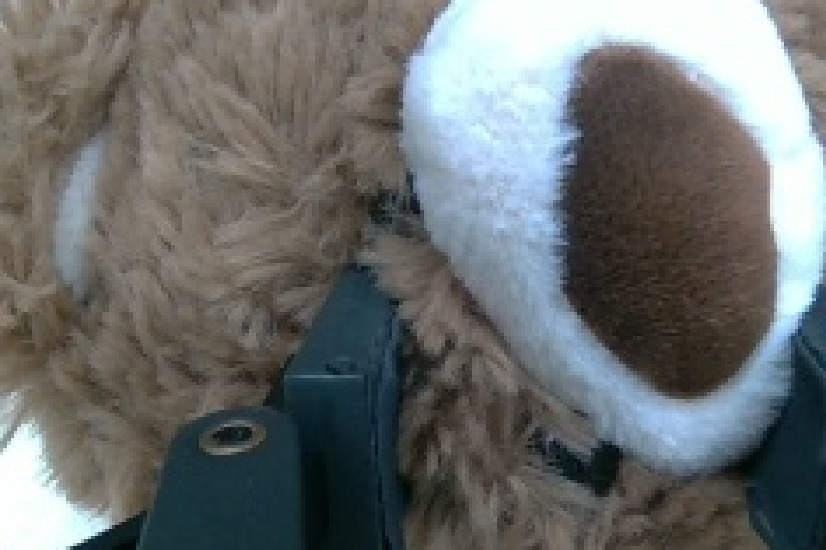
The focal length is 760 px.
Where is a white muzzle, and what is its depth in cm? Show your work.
Location: (533, 208)
Opposite edges: (484, 307), (794, 73)
Span in the image = √((794 − 484)² + (307 − 73)²) = 388 px
Actual span ≈ 4.7 cm
Depth = focal length × actual span / span in the image = 760 × 4.7 / 388 = 9.2 cm
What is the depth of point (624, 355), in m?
0.088
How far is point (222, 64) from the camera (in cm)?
10.9
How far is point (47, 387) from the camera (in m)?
0.110
